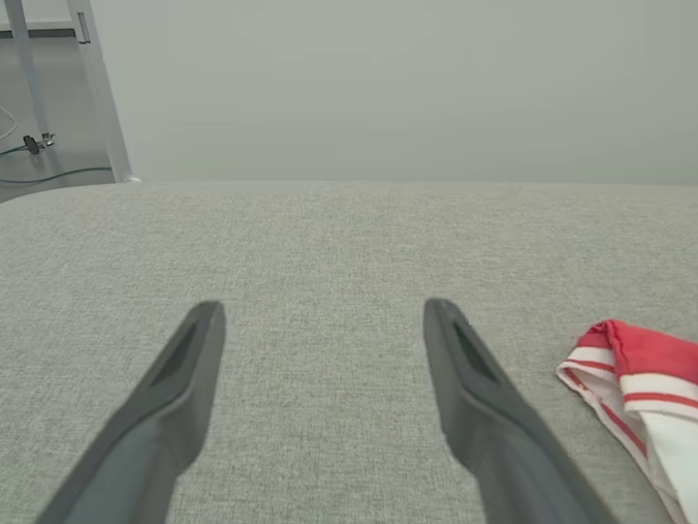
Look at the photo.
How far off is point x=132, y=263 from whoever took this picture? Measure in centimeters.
About 31.8 cm.
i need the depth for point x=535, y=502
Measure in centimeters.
6.7 cm, roughly.
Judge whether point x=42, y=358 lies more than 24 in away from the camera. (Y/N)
N
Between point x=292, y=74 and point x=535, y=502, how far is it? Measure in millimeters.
Around 605 mm.
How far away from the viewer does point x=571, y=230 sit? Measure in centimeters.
Close to 35.4 cm.
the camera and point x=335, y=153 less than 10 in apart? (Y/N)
N
